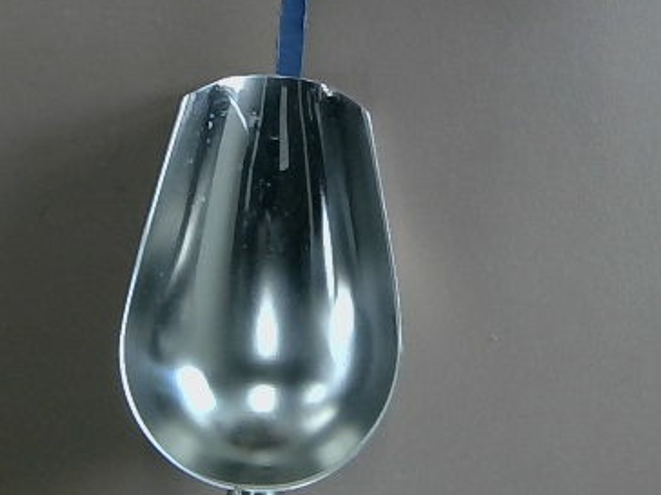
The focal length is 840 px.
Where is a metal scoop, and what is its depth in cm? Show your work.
Pixel: (262, 294)
Edges: (124, 330), (398, 330)
Size in pixels = 398 - 124 = 274 px
Physical size ~ 9.8 cm
Distance from the camera = focal length * physical size / size in pixels = 840 * 9.8 / 274 = 30.0 cm
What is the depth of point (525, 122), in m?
0.330
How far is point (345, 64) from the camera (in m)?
0.330
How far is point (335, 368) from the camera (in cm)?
30.6
